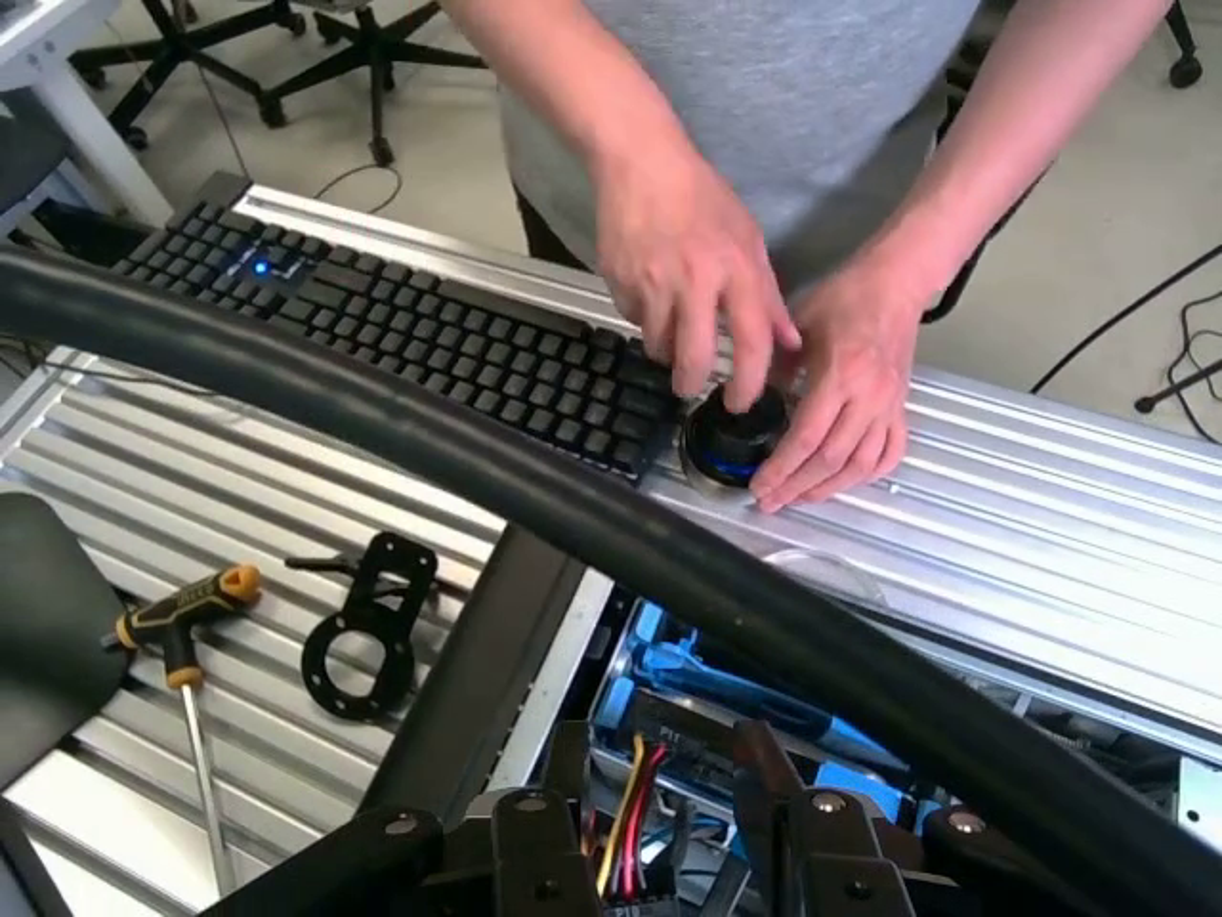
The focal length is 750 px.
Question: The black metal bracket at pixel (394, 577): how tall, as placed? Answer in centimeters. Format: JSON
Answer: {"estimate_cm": 4.9}

